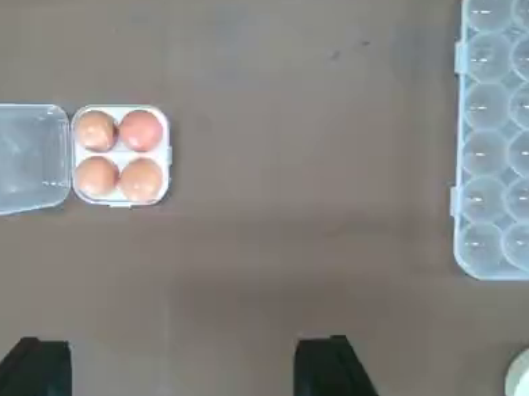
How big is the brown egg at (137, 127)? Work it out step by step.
Actual size ≈ 4.2 cm
Edges: (126, 116), (156, 146)
Size in pixels = √((156 - 126)² + (146 - 116)²) = 42 px
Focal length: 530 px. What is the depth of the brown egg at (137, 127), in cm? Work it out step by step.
Distance = focal length × actual size / size in pixels = 530 × 4.2 / 42 = 53.0 cm
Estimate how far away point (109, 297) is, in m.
0.597
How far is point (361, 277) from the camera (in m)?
0.577
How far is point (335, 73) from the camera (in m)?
0.551
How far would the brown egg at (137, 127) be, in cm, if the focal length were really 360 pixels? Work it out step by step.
Distance = focal length × actual size / size in pixels = 360 × 4.2 / 42 = 36.0 cm
